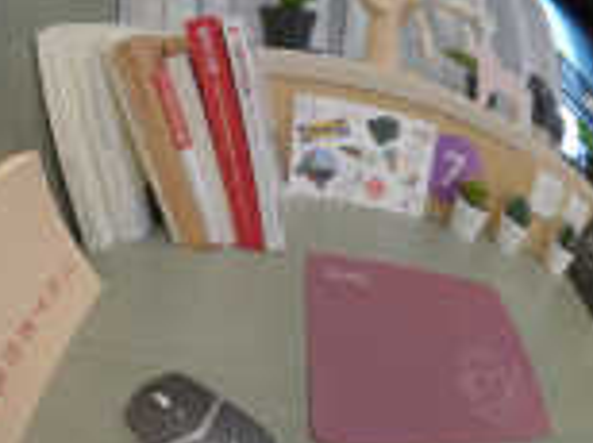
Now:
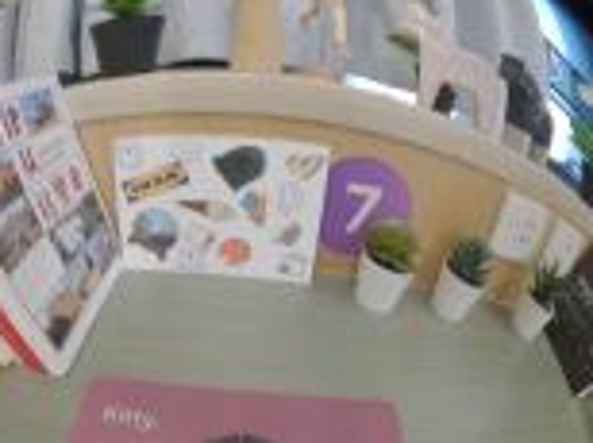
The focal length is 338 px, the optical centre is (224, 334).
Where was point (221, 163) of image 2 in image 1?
[371, 125]
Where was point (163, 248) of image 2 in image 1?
[323, 180]
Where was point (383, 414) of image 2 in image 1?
[490, 292]
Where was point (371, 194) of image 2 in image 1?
[459, 160]
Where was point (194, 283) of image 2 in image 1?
[347, 207]
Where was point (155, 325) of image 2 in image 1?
[334, 228]
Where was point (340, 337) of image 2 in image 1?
[452, 249]
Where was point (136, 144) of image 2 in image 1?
[313, 100]
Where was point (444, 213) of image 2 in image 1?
[500, 179]
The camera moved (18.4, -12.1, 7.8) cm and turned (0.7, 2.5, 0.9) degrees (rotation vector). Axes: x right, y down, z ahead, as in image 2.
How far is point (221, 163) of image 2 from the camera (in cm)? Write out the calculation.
In image 1: (371, 125)
Lens distortion: too large to triangulate
Depth: about 29.5 cm
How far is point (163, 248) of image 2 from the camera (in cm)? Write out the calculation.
In image 1: (323, 180)
Lens distortion: too large to triangulate
Depth: about 35.9 cm
